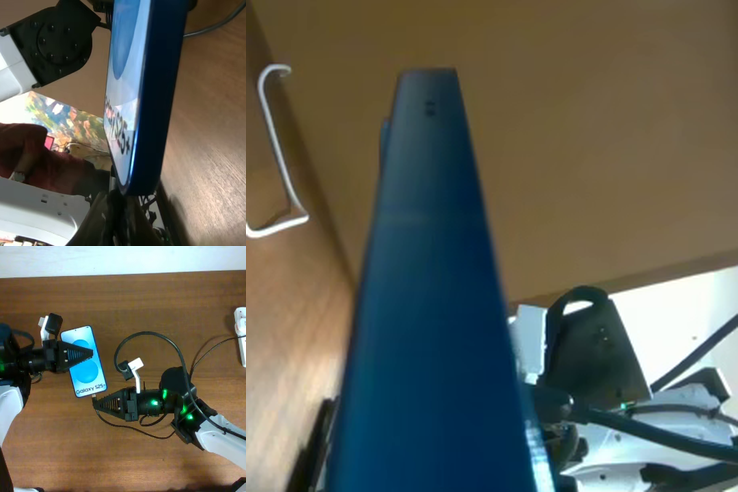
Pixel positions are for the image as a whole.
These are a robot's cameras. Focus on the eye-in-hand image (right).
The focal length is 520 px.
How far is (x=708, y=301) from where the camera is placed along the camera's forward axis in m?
3.126

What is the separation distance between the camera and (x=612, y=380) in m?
0.279

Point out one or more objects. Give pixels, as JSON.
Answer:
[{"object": "white cord", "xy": [274, 151]}, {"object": "phone", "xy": [429, 327]}]

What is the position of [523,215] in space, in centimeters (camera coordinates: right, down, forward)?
(5.6, -5.6, 98.9)

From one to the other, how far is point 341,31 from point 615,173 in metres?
0.544

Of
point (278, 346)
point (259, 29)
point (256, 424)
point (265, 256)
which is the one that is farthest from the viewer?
point (259, 29)

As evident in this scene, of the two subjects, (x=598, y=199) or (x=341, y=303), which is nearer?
(x=341, y=303)

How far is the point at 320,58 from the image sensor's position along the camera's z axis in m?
0.888

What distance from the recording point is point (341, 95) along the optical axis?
0.908 m

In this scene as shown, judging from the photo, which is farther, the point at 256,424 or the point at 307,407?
the point at 307,407

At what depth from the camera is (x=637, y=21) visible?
908 millimetres

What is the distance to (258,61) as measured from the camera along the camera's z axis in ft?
2.629

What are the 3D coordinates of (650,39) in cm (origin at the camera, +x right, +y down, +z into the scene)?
(26.2, -34.6, 91.7)

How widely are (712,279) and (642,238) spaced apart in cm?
229.8

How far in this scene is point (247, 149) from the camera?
660mm

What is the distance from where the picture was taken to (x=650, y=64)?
929mm

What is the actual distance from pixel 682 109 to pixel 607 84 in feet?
0.463

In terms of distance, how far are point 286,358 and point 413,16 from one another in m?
0.602
